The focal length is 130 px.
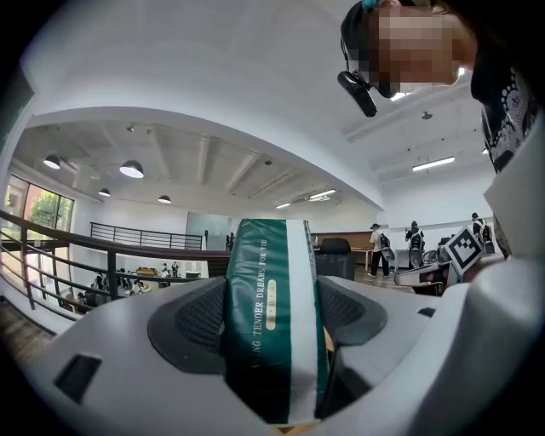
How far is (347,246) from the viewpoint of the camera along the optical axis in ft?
4.135

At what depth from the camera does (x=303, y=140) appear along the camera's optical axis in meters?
1.687

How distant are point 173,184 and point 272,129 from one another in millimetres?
5985

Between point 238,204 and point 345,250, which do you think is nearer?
point 345,250

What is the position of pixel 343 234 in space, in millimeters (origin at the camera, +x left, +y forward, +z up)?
(-3171, 5171, -836)

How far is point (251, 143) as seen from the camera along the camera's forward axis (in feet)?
4.300

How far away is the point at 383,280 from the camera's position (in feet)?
8.569

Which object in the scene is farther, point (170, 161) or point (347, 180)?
point (170, 161)

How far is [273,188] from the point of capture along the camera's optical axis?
229.79 inches

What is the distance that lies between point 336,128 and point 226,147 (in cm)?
307.0

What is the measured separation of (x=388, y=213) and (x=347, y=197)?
190.3 cm

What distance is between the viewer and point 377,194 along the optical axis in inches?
132.35

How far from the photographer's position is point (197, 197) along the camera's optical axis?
18.997ft

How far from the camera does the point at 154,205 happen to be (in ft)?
15.954

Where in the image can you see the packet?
(274,319)

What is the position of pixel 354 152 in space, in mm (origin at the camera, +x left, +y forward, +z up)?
(-2130, 2754, 1609)

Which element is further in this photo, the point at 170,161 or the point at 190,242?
the point at 190,242

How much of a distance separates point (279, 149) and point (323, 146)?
1.071 meters
